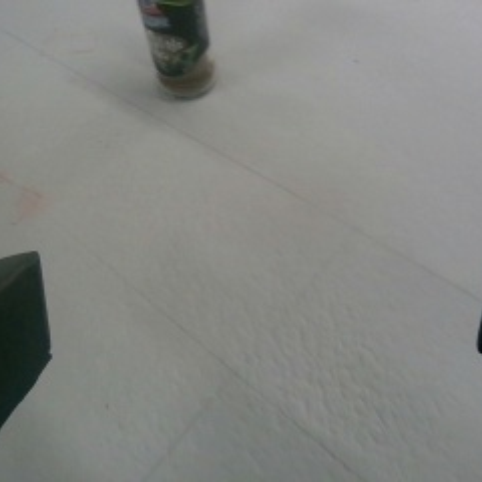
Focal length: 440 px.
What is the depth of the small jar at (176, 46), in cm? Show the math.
Physical span ≈ 3.5 cm
Edges: (151, 51), (208, 42)
Apparent span = √((208 - 151)² + (51 - 42)²) = 58 px
Distance from the camera = focal length × physical span / apparent span = 440 × 3.5 / 58 = 26.6 cm
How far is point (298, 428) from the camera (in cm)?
17.0
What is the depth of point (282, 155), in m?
0.249
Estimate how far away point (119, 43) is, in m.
0.329
